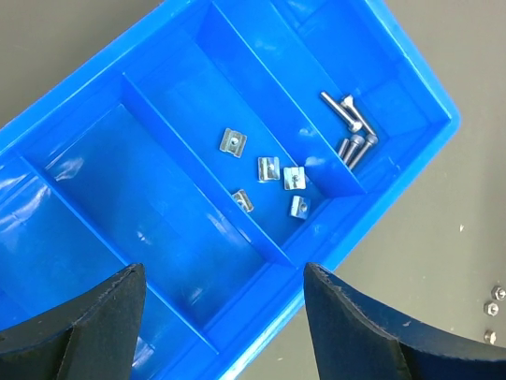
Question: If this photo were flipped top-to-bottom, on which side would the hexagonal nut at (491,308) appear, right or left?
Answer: Right.

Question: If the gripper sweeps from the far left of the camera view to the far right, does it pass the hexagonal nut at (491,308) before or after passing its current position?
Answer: After.

